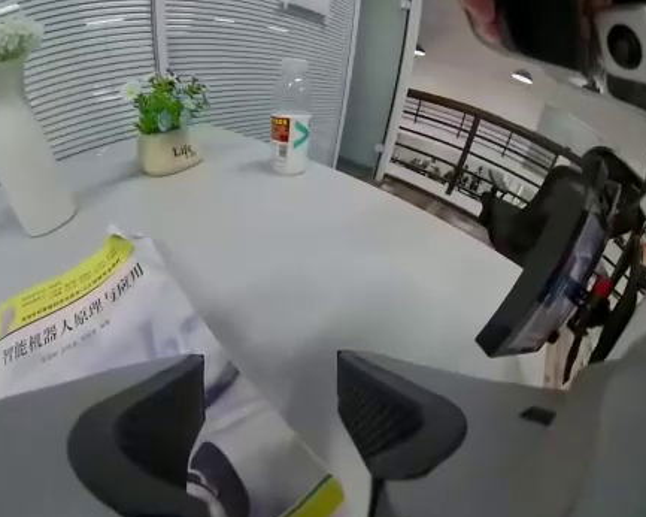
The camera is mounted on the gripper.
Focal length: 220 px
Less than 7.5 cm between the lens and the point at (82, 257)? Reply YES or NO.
NO.
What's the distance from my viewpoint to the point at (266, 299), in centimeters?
It's roughly 18 cm from the lens.
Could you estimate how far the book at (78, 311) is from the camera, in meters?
About 0.11 m.
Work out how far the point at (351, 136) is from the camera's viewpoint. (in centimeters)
Looks like 221 cm.
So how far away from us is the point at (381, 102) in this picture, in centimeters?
The camera is 194 cm from the point at (381, 102).
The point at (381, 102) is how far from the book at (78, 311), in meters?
Around 2.53 m.
